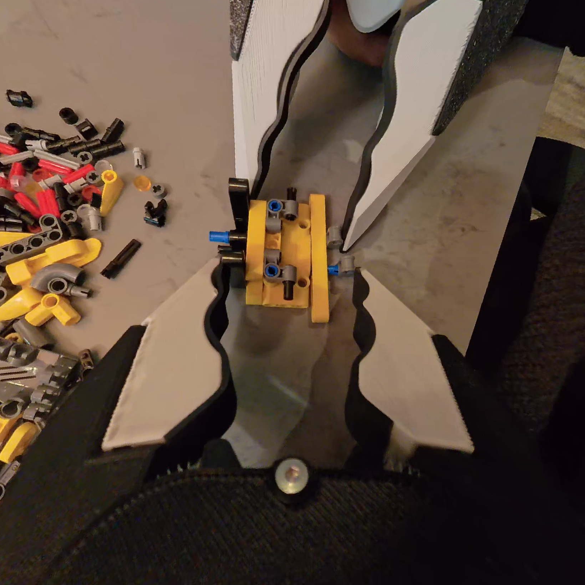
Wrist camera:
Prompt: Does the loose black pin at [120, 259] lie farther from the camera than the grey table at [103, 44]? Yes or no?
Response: no

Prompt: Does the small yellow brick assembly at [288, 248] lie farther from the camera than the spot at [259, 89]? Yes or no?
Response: yes

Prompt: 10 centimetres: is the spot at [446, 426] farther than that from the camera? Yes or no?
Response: no

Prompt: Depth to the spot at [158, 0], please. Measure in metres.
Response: 0.187 metres

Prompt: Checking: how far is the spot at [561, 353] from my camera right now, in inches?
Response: 5.0 inches

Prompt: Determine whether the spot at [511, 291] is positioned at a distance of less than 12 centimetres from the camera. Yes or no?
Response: no

